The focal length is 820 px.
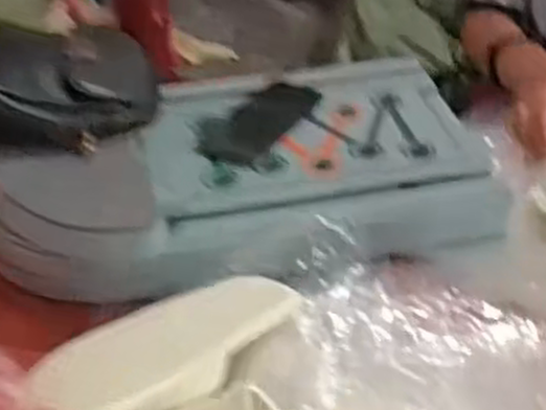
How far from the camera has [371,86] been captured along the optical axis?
94.8 cm

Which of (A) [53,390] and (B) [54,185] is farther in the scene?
(B) [54,185]

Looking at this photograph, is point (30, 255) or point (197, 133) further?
point (197, 133)

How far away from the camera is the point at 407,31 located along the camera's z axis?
1.683m

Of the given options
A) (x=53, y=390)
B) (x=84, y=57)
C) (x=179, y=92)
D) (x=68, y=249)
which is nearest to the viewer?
(x=53, y=390)

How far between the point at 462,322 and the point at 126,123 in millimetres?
369

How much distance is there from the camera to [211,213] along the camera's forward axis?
2.550 feet

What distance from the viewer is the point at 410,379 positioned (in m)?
0.650

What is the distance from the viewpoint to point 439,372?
25.55 inches

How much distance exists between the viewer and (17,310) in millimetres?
780

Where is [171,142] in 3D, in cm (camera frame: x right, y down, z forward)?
(-10.5, -6.4, 84.5)

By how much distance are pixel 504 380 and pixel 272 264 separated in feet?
0.787

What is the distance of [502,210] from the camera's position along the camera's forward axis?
0.811 meters

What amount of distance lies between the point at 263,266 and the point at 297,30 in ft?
4.358

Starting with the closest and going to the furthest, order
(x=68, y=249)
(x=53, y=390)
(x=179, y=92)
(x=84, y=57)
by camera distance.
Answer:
(x=53, y=390) < (x=68, y=249) < (x=84, y=57) < (x=179, y=92)

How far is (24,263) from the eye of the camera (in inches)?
29.19

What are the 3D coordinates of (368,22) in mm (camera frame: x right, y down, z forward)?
(200, -382, 1712)

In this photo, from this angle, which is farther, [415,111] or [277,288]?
[415,111]

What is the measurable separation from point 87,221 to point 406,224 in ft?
0.997

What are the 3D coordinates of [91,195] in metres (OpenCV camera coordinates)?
(-0.163, -0.009, 0.743)

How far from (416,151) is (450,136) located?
0.153 feet

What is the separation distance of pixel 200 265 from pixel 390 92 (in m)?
0.329

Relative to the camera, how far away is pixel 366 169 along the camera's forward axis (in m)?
0.835
